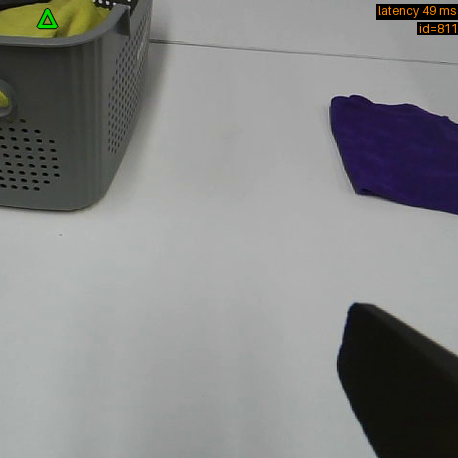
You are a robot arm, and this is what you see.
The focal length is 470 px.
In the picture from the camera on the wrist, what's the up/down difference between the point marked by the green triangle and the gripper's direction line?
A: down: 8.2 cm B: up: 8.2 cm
B: up: 8.2 cm

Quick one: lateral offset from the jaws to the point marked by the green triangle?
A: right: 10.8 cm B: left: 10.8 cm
B: left: 10.8 cm

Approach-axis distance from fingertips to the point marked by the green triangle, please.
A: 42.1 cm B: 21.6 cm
A: 42.1 cm

